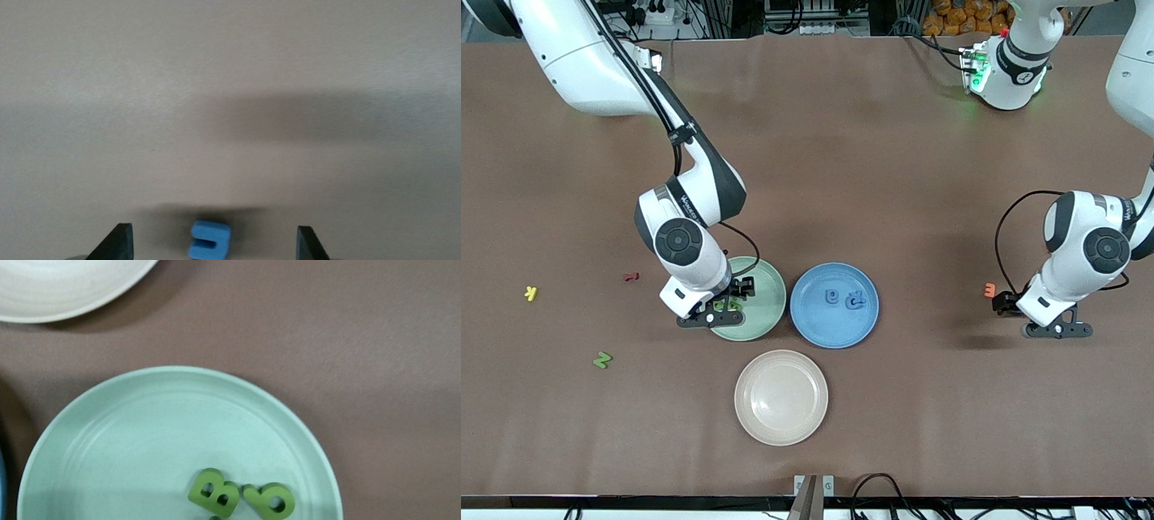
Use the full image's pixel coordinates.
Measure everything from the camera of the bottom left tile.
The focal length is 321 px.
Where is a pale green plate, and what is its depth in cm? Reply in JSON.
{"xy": [135, 440], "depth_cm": 21.3}
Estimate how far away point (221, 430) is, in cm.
21.1
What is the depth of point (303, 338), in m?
0.206
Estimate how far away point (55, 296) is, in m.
0.192
